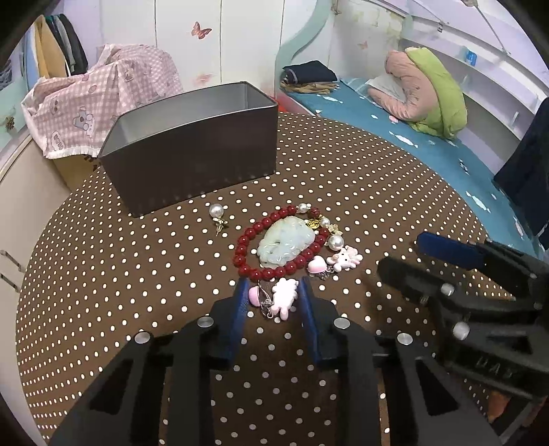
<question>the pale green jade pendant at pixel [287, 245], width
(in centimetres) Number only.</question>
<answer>2.8</answer>
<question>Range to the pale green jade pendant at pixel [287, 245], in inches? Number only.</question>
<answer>5.6</answer>
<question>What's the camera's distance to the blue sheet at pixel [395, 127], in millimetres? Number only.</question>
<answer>957</answer>
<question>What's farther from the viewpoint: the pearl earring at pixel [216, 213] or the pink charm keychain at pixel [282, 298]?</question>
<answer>pearl earring</answer>
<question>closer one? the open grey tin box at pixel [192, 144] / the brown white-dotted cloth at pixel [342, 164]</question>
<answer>open grey tin box</answer>
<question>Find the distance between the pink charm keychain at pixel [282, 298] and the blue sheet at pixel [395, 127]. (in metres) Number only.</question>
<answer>1.236</answer>
